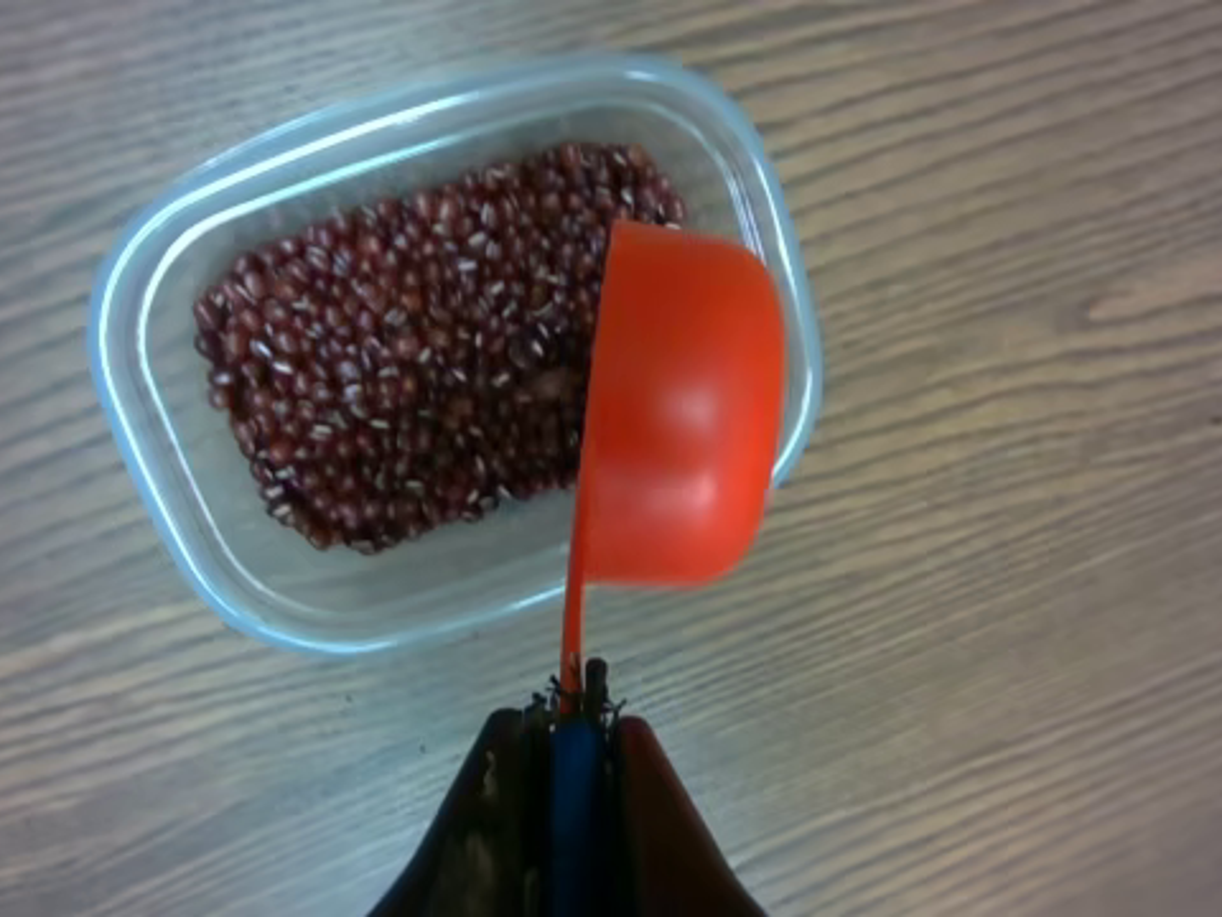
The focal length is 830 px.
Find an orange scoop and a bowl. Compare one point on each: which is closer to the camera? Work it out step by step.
Orange scoop: at (683, 411), depth ≈ 11.8 cm
Bowl: at (388, 143), depth ≈ 17.9 cm
Depths: 11.8 < 17.9
Closer to the camera: orange scoop
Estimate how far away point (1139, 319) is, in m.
0.300
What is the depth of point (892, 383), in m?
0.287
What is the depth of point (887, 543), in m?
0.299
